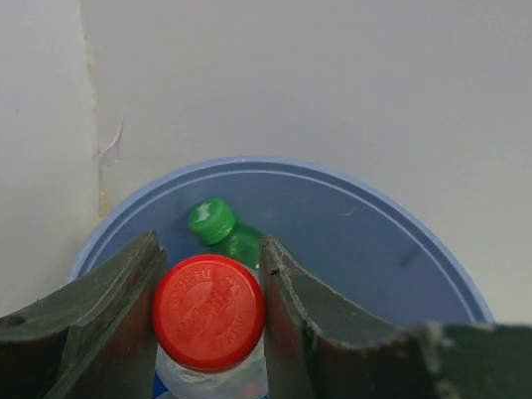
required jaw opening for the green cap at (212,220) - 29 mm
depth reading for the blue bin - 304 mm
the green bottle z-depth - 300 mm
